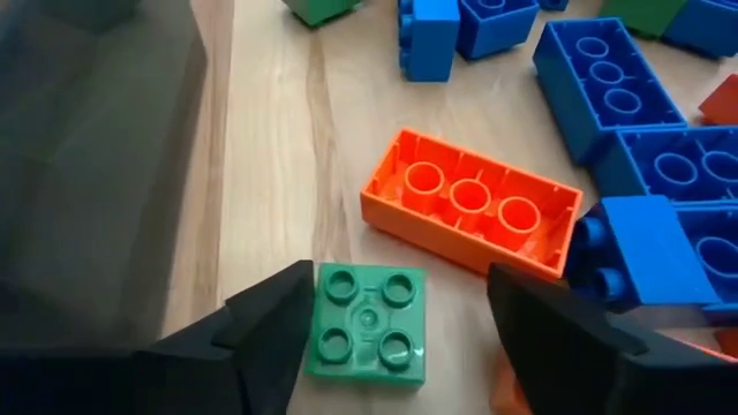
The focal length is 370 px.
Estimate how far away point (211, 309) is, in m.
0.117
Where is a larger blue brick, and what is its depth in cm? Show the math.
Pixel: (429, 19)
Edges: (399, 40), (456, 40)
Apparent size = 456 − 399 = 57 px
True size ≈ 2.4 cm
Depth = focal length × true size / apparent size = 370 × 2.4 / 57 = 15.6 cm
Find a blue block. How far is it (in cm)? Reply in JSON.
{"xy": [603, 91], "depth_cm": 14.0}
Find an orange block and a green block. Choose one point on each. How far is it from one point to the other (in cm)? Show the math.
Orange block: pixel (467, 206), depth ≈ 12.0 cm
Green block: pixel (367, 332), depth ≈ 10.1 cm
Difference across the image ≈ 4.7 cm
Depth difference = 12.0 − 10.1 = 1.9 cm
Straight-line distance = √(difference across the image² + depth difference²) = √(4.7² + 1.9²) = 5.1 cm
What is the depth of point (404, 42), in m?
0.159
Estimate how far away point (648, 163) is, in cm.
12.8
